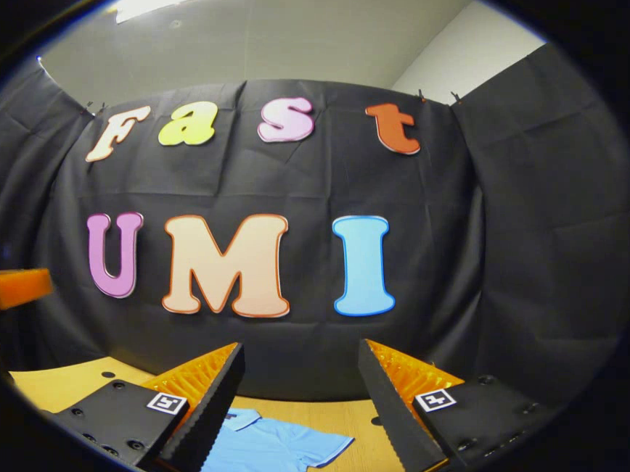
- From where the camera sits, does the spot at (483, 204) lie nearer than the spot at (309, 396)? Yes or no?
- no
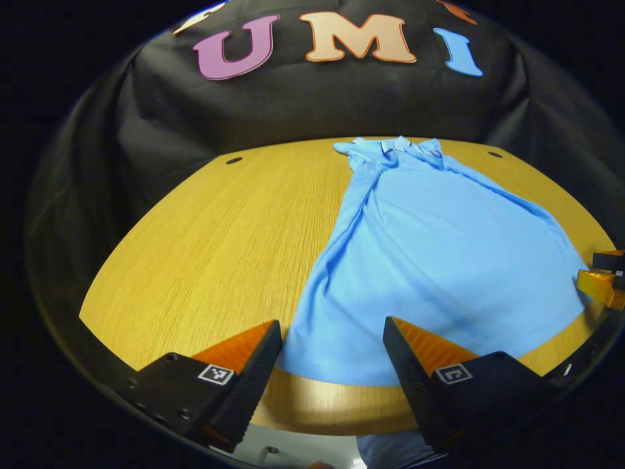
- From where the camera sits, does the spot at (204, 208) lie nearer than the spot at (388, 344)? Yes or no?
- no
